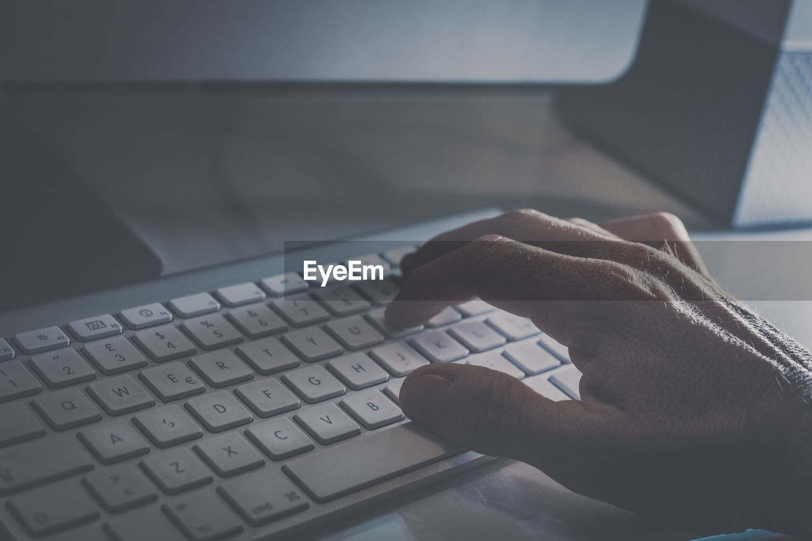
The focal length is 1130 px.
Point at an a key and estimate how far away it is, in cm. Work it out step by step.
Pixel: (368, 462)
Edge pixels: (295, 479), (452, 443)
Apparent size = sqrt((452 - 295)^2 + (479 - 443)^2) = 161 px
Physical size ≈ 5.5 cm
Depth = focal length * physical size / apparent size = 1130 * 5.5 / 161 = 38.6 cm
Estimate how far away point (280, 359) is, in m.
0.424
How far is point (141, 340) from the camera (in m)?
0.419
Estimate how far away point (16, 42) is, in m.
0.452
